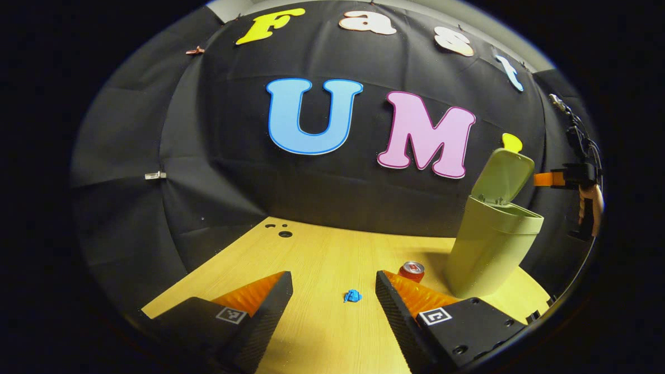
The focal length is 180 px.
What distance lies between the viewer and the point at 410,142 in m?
0.572

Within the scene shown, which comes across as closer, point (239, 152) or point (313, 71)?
point (313, 71)

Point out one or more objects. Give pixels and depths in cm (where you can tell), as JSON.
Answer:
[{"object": "small blue crumpled paper", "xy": [353, 295], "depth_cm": 33.3}, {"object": "wooden desk", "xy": [319, 257], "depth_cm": 52.2}, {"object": "pale green desktop bin", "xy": [493, 247]}, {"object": "red pop can", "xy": [411, 271], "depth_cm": 32.0}]

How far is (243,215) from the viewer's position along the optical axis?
28.60 inches

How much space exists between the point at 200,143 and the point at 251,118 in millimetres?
261

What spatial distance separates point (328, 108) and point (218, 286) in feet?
2.257

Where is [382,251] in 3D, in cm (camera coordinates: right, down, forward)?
(17.8, 25.8, 57.9)

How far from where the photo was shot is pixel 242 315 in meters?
0.063

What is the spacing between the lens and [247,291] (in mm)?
100

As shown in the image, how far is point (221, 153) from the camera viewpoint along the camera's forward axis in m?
0.640

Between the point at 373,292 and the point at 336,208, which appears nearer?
the point at 373,292

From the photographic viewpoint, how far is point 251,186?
27.35 inches

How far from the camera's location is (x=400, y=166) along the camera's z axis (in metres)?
0.596

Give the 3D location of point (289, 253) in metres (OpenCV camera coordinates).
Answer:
(-0.139, 0.239, 0.523)

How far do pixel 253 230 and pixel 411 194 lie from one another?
0.634 metres

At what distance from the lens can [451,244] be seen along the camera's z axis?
2.025 ft

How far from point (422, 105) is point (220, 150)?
0.816 metres

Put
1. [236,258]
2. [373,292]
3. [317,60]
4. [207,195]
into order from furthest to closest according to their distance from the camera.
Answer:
[207,195], [317,60], [236,258], [373,292]
